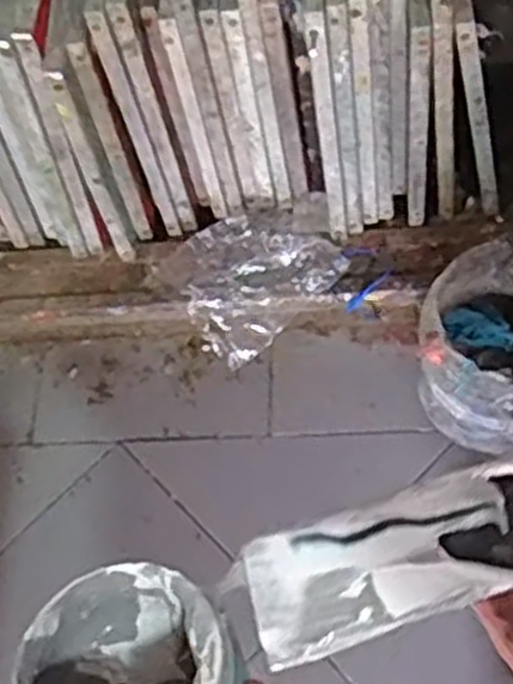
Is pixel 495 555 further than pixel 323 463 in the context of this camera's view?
No

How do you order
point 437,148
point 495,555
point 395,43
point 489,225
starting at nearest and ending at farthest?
1. point 495,555
2. point 395,43
3. point 437,148
4. point 489,225

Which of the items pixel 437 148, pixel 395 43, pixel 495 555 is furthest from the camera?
pixel 437 148

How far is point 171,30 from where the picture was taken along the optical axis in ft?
3.83

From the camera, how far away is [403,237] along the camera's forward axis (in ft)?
4.96

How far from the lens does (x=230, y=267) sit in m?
1.51

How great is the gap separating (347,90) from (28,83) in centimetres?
40.4

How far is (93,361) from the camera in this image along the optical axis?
1.64 metres

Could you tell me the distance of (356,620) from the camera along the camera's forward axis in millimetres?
339

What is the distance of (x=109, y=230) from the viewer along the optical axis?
147.8 cm

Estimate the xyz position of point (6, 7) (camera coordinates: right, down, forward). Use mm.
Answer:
(-295, -396, 1099)

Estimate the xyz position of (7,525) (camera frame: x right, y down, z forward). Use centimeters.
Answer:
(-40.5, 29.9, 156.5)

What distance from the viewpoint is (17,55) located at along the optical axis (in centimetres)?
111.6

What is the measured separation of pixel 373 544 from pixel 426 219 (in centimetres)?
121.7

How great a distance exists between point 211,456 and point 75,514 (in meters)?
0.24

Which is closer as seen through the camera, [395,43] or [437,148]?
[395,43]

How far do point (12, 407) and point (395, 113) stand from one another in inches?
32.84

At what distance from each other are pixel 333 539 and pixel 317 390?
1.21 m

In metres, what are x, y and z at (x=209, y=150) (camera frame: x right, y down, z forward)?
(-0.070, -0.291, 1.394)

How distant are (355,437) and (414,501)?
117.2 cm

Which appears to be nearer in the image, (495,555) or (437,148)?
(495,555)

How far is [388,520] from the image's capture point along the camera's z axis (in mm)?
353

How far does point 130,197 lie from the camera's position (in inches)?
57.68
